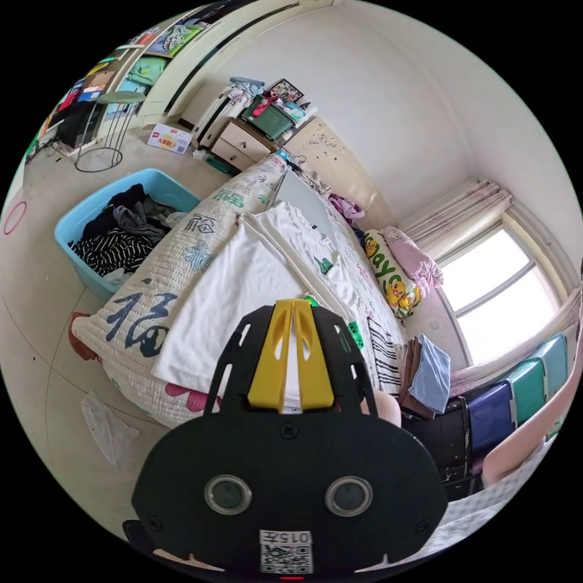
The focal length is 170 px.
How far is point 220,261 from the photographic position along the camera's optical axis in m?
0.249

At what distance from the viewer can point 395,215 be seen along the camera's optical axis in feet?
6.227

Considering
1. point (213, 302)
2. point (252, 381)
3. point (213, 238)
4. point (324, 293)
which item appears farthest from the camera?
point (324, 293)

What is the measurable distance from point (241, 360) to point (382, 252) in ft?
5.184

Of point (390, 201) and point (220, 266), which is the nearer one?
point (220, 266)

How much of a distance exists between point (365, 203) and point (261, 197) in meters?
1.809

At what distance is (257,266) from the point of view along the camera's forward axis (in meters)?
0.305

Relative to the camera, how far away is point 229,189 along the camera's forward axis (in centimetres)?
41.2

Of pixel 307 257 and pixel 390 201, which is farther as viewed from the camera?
pixel 390 201

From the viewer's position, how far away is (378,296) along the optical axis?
1073 mm

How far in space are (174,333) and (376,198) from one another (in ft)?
7.681

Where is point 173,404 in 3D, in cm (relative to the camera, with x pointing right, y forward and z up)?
(-13.5, 14.2, -12.1)

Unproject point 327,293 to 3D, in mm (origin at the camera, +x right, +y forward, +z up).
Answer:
(82, 405, 8)

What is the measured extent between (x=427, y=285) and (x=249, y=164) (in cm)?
181.2

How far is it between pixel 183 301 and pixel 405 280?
4.559ft

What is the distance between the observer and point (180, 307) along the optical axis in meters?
0.174

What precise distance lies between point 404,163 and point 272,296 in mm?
2319

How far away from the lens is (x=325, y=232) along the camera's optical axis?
780 mm

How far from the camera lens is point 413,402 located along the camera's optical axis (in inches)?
21.50

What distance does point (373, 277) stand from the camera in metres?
1.300

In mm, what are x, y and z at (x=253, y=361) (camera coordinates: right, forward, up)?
(-19, 75, -30)

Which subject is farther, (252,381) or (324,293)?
(324,293)

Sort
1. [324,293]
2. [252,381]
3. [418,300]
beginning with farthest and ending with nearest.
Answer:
[418,300]
[324,293]
[252,381]
